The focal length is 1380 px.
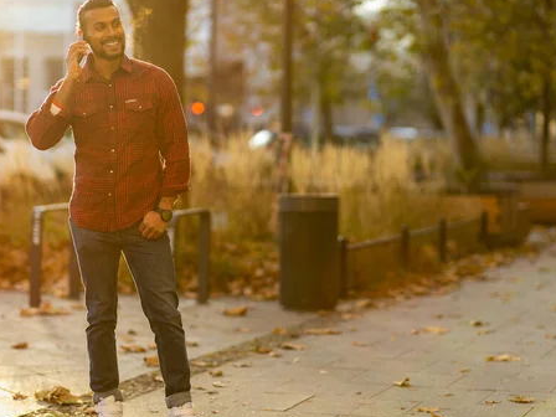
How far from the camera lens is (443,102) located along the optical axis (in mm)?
22587

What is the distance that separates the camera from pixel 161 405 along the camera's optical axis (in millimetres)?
6853

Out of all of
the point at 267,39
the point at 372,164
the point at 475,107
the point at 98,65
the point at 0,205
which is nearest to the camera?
the point at 98,65

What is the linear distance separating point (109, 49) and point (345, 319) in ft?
16.6

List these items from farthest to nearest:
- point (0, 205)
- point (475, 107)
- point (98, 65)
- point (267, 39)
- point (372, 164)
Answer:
point (475, 107) > point (267, 39) > point (372, 164) > point (0, 205) > point (98, 65)

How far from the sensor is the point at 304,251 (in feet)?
35.8

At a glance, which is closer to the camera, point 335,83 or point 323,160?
point 323,160

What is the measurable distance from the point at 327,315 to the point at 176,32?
134 inches

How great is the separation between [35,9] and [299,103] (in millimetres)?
20576

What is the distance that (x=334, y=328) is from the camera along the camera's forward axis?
9.92 meters

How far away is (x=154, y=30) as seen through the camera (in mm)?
12467

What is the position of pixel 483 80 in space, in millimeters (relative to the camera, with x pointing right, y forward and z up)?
(7207, 48686, 4508)

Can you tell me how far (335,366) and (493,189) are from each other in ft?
33.0

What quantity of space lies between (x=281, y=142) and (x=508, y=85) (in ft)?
85.8

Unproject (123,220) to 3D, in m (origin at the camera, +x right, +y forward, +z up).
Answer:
(-0.65, 5.84, -0.05)

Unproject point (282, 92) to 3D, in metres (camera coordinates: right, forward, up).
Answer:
(0.05, 17.35, 1.46)

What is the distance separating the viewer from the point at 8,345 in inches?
341

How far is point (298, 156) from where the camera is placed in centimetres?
1629

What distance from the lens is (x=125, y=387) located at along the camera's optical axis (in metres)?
7.36

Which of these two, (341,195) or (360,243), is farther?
(341,195)

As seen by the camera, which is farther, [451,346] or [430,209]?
[430,209]

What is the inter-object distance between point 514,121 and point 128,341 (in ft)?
186

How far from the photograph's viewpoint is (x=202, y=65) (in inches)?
1849
